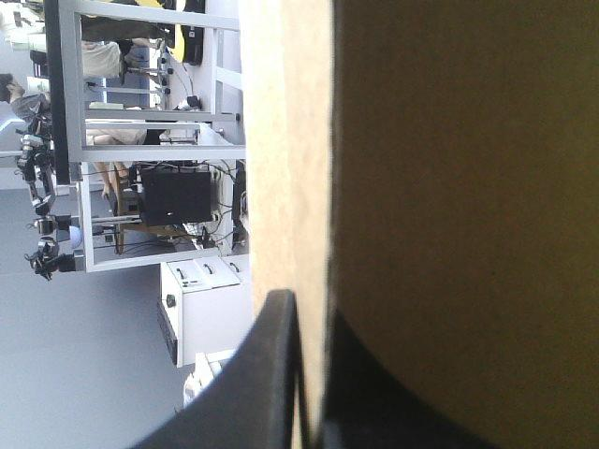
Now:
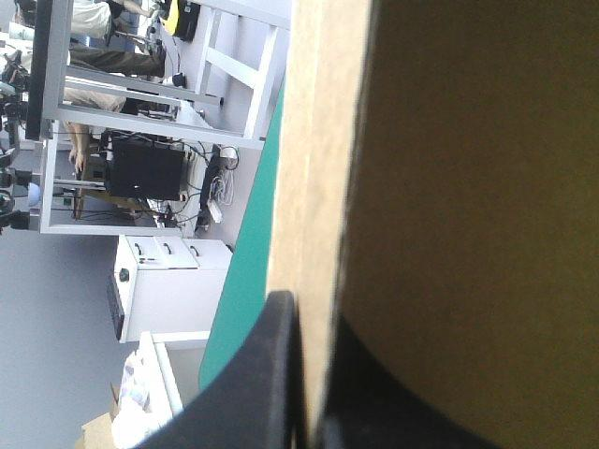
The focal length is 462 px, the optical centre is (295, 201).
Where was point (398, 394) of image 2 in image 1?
on the gripper
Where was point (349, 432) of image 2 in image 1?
on the gripper
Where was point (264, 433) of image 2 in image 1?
on the gripper
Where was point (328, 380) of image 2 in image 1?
on the gripper
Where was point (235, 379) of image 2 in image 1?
on the gripper
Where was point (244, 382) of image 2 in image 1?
on the gripper
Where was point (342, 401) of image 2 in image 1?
on the gripper
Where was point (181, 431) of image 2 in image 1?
on the gripper
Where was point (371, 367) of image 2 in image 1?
on the gripper
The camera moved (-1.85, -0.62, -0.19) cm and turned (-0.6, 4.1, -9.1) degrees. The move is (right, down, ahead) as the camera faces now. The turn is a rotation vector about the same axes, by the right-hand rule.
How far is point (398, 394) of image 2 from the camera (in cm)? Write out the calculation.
Match in image 1: it moves with the camera, so can't triangulate
Depth ≈ 7.1 cm
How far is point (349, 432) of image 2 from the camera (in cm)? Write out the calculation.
Match in image 1: it moves with the camera, so can't triangulate
Depth ≈ 6.1 cm
